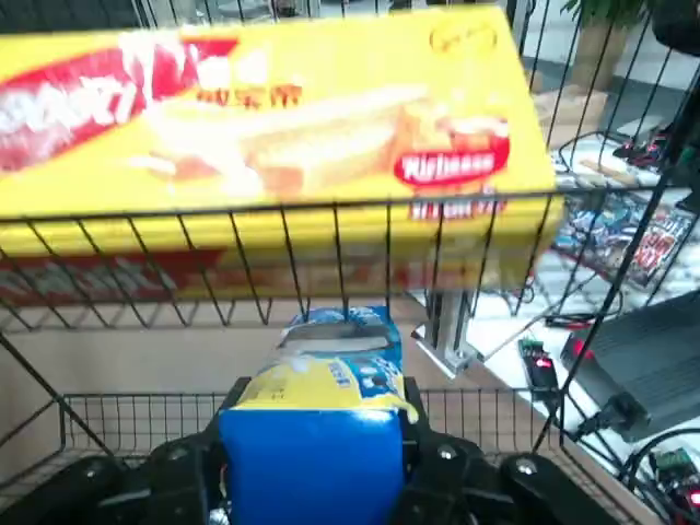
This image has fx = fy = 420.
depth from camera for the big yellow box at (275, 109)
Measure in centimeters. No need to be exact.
13 centimeters
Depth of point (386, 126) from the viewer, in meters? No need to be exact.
0.12 meters
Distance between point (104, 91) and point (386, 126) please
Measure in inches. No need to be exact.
4 inches
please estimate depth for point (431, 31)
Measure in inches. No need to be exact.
6 inches
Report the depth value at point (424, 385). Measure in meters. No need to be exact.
0.52 meters
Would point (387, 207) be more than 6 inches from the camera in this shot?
no
